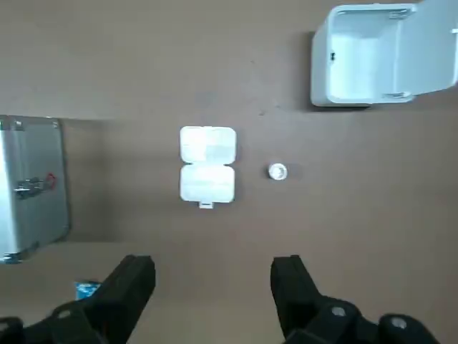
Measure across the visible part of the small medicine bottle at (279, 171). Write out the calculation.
True size ≈ 4.4 cm
Edges: (267, 171), (288, 171)
Apparent size = 288 - 267 = 21 px
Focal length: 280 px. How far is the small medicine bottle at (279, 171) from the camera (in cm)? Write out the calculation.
Distance from the camera = focal length * true size / apparent size = 280 * 4.4 / 21 = 58.7 cm
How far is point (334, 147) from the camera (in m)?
0.573
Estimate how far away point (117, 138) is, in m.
0.584
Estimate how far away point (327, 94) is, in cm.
46.5
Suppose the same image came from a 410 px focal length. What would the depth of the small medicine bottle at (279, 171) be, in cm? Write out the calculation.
Distance from the camera = focal length * true size / apparent size = 410 * 4.4 / 21 = 85.9 cm
